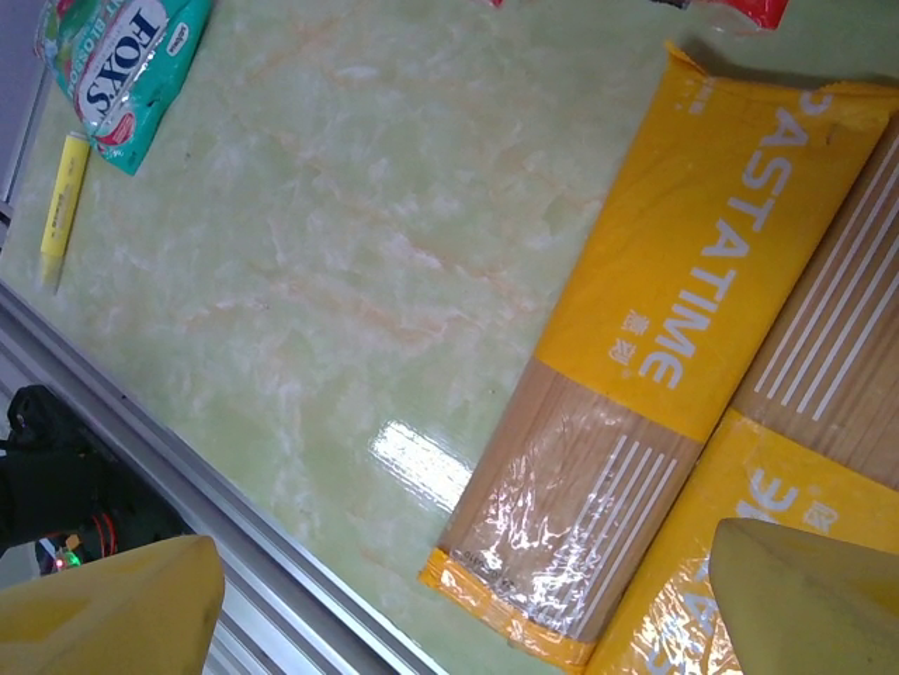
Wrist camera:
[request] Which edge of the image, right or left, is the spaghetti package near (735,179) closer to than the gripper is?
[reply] Right.
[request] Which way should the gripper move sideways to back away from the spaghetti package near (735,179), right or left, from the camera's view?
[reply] Left.
